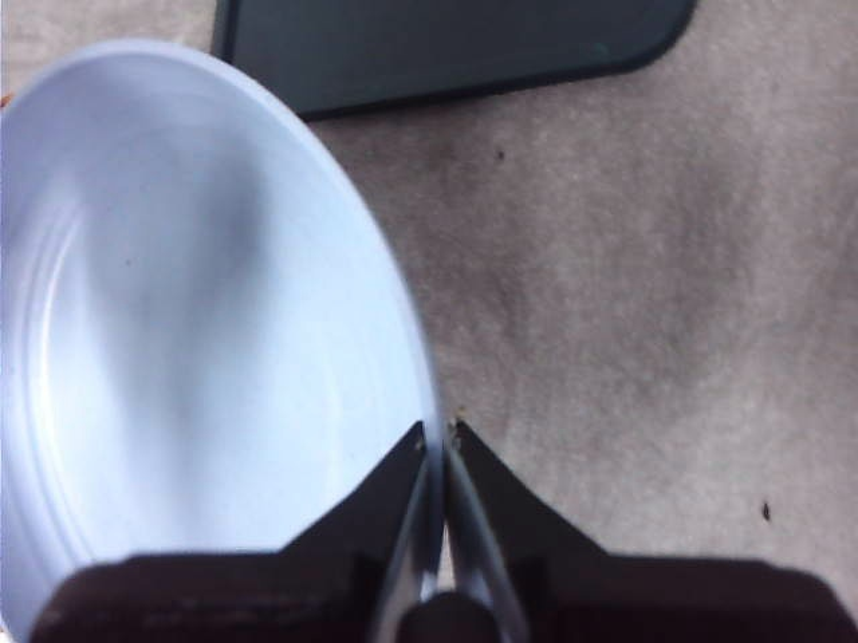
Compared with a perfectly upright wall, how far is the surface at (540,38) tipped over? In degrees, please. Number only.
86
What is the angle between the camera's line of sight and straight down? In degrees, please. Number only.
33
